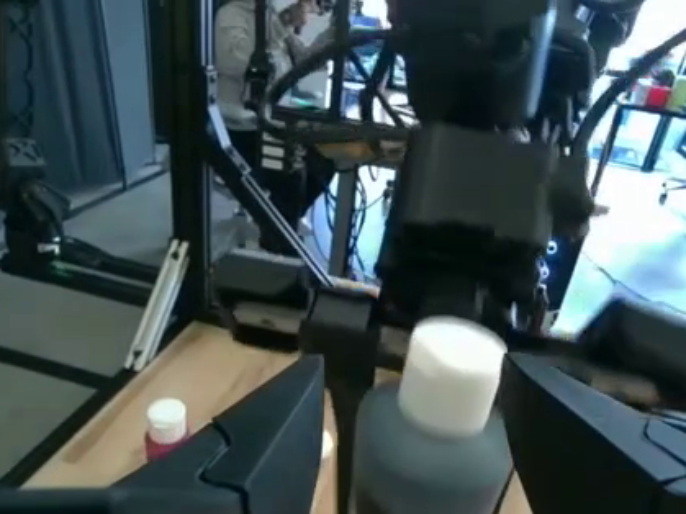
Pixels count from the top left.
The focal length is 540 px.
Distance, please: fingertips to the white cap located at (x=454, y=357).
0.6 inches, roughly.
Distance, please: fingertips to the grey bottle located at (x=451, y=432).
0.6 inches, roughly.
